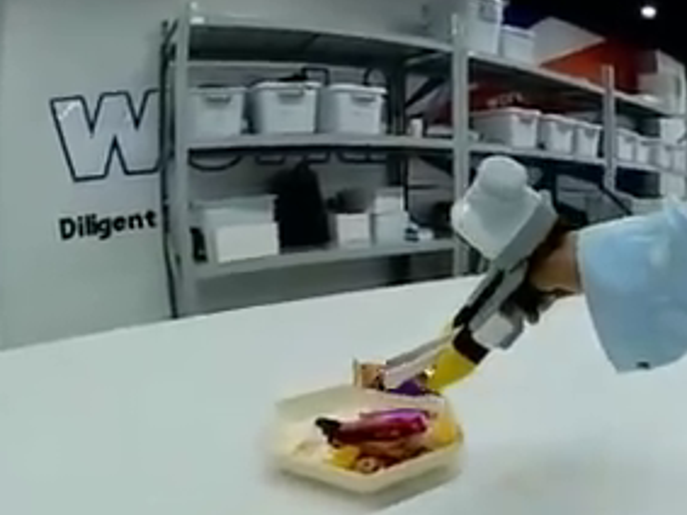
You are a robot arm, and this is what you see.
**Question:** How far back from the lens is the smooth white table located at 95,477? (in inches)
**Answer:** 18.3 in

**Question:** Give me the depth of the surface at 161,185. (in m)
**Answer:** 2.675 m

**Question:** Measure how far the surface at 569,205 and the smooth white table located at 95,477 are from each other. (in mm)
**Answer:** 4252 mm

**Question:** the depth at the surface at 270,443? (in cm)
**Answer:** 48.2 cm

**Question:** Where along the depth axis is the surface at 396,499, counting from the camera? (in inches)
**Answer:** 16.8 in

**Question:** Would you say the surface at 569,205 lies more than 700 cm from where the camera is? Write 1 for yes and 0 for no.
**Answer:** 0

